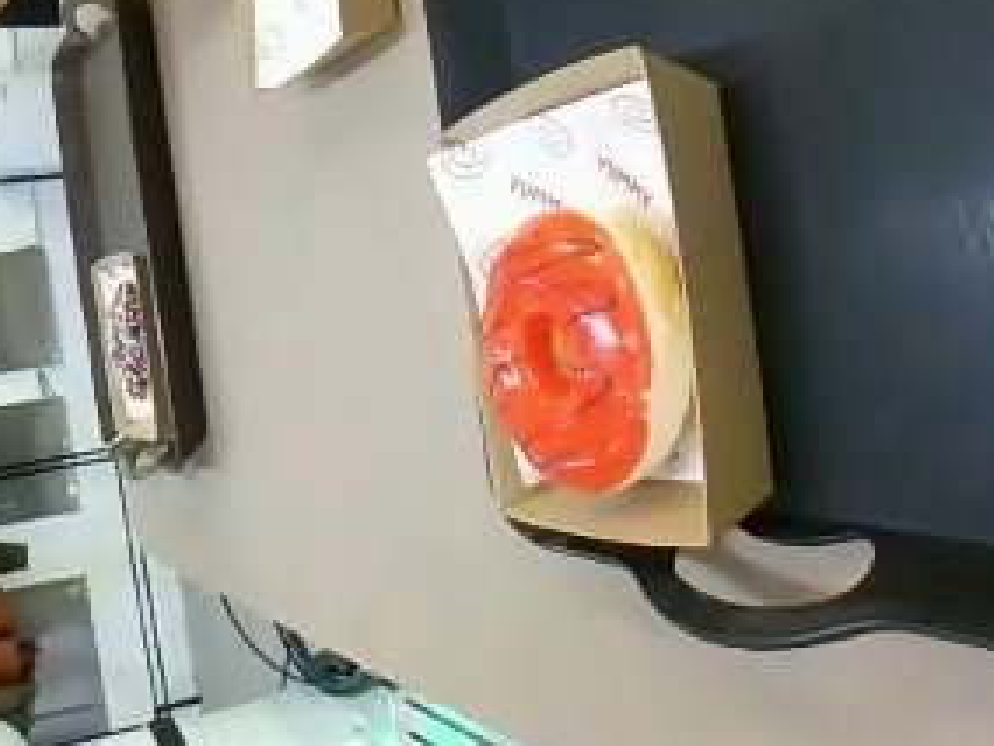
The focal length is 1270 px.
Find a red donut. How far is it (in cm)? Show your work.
Pixel: (582, 330)
Edge pixels: (574, 214), (595, 493)
Apparent span = sqrt((595 - 574)^2 + (493 - 214)^2) = 280 px
Real span: about 9.0 cm
Distance = focal length * real span / apparent span = 1270 * 9.0 / 280 = 40.8 cm
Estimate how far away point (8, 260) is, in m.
4.245
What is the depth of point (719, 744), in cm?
42.4
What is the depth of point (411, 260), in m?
0.583
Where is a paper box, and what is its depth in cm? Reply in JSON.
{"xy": [614, 131], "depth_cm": 36.7}
